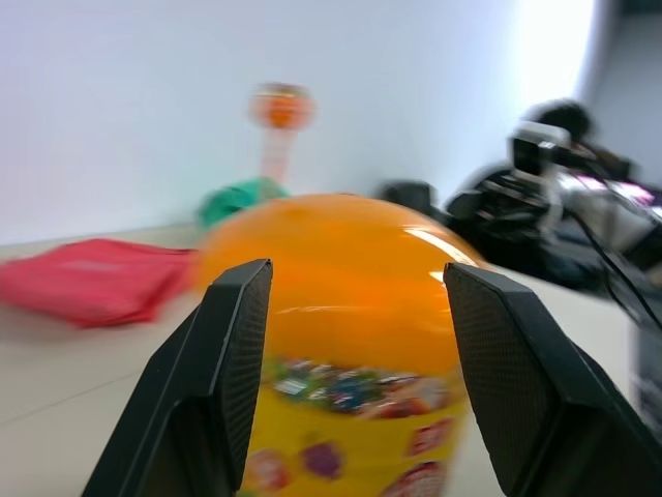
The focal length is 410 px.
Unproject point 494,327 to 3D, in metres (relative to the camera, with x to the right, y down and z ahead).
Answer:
(0.030, 0.014, 0.074)

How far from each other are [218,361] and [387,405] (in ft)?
0.327

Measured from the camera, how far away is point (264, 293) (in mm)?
99

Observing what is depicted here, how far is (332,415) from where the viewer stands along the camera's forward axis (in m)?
0.147

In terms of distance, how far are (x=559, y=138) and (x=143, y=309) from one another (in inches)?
19.16

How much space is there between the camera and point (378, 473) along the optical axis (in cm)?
15.8

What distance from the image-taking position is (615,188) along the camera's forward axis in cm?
40.2

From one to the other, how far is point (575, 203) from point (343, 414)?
1.245 ft

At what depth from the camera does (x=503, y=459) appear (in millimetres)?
72

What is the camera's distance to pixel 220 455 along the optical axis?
6.4cm

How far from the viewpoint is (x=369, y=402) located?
14.5 centimetres

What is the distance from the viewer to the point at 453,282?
101 millimetres

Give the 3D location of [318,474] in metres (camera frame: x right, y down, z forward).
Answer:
(-0.005, 0.088, 0.159)

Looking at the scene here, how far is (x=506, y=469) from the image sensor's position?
0.233 feet

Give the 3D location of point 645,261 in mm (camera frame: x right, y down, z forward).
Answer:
(303, 11, 388)
